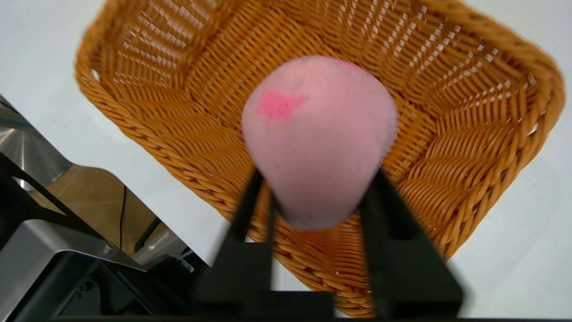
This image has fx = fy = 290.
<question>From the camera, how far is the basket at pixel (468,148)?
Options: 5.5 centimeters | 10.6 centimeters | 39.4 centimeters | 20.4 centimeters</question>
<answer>20.4 centimeters</answer>
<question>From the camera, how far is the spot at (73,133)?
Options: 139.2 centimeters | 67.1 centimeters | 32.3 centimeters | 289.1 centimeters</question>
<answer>32.3 centimeters</answer>
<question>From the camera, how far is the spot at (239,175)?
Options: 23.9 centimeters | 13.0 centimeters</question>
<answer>23.9 centimeters</answer>
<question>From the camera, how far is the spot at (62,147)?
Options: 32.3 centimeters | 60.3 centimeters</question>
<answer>32.3 centimeters</answer>
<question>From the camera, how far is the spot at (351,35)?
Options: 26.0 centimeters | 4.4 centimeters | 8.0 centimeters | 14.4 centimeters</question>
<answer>26.0 centimeters</answer>
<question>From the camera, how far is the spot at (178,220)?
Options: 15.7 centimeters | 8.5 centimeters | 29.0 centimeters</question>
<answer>29.0 centimeters</answer>
